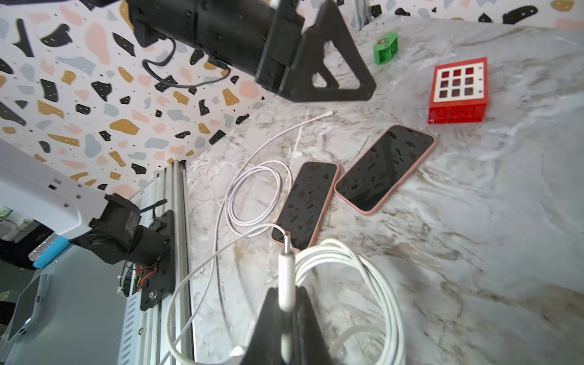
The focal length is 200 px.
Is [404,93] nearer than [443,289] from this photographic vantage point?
No

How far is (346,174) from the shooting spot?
12.96 inches

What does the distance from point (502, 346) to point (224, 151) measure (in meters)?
0.558

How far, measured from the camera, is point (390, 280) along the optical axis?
232 millimetres

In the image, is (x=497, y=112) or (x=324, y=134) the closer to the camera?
(x=497, y=112)

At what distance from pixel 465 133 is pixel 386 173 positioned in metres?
0.120

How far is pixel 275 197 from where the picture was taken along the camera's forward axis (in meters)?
0.371

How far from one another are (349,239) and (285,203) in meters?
0.118

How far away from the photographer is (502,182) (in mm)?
236

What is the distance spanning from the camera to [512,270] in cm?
19.5

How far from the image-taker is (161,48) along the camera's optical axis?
50.3cm

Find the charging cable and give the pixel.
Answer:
(286, 272)

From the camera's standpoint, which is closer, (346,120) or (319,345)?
(319,345)

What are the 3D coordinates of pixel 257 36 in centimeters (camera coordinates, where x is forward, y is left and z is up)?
(16.5, 2.5, 10.9)

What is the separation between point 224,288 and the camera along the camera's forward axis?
1.060ft

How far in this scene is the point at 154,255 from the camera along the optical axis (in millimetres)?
398

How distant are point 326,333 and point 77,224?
0.372 metres

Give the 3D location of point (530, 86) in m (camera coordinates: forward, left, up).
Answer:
(0.283, -0.337, 0.122)
